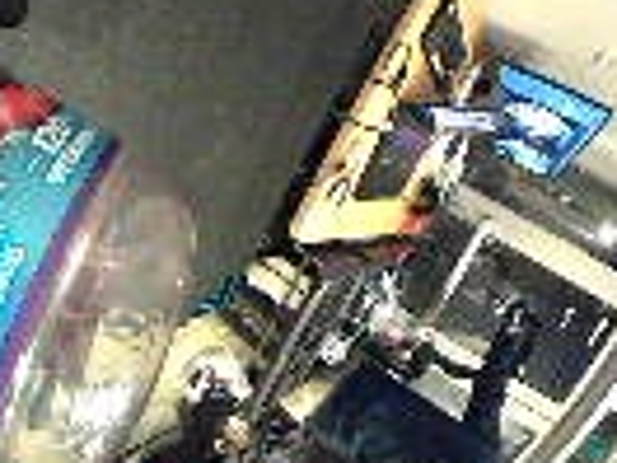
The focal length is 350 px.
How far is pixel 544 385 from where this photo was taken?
194.7 cm

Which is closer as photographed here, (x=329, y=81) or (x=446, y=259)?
(x=329, y=81)

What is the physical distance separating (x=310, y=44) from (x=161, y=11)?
0.20m

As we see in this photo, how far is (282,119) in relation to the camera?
43.1 centimetres

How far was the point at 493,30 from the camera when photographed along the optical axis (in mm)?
919

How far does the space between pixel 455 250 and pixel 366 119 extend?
174.6 centimetres

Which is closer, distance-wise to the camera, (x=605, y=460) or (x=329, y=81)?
(x=329, y=81)

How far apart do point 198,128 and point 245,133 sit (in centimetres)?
6.7

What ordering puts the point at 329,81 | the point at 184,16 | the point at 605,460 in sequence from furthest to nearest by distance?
the point at 605,460 > the point at 329,81 > the point at 184,16

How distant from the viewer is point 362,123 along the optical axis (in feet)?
2.05

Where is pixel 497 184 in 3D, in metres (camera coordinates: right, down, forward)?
(1.133, -0.266, 1.942)

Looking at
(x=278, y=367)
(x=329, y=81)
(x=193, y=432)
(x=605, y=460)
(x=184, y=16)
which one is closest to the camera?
(x=184, y=16)

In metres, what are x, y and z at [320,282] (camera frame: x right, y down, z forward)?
(0.025, 0.112, 0.777)

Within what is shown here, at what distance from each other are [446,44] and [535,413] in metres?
1.98

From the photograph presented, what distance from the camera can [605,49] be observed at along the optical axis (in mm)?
634

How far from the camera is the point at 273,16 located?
32.6 cm

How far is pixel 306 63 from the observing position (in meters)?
0.40

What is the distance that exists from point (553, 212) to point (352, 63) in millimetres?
1878

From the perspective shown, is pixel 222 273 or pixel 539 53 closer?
pixel 222 273

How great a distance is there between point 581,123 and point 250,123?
1037 mm

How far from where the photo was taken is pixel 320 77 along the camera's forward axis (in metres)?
0.44

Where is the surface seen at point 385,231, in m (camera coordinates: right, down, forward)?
(0.244, 0.002, 1.113)

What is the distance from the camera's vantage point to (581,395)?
1.51m
